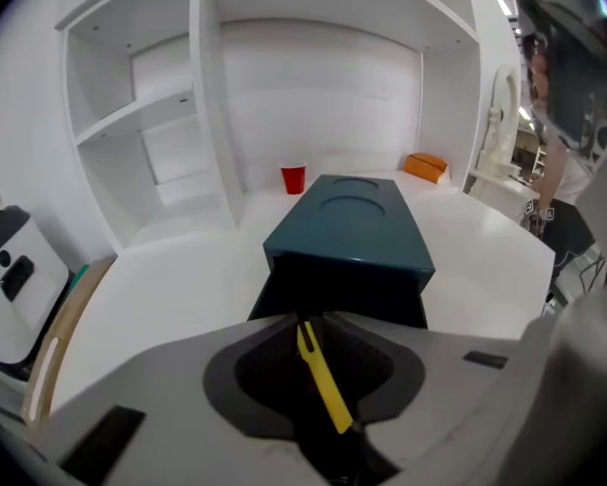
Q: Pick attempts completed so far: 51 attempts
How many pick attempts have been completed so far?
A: 51 pick attempts have been completed so far.
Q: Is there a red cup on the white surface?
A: Yes, there is.
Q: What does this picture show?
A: A wide-angle view from a gripper facing a white tabletop with a dark teal box-like object, a red cup and an orange item in front of white shelving.
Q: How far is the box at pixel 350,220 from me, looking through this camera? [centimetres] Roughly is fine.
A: 17 centimetres
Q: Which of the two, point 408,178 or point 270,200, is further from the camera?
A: point 408,178
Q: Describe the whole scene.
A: A gripper with a yellow strip between its dark parts points at a dark teal box-shaped object on a white table. Behind it are a red cup, an orange item and empty white shelves. A black-and-white appliance is at the left edge, and part of a person and some equipment can be seen on the right.
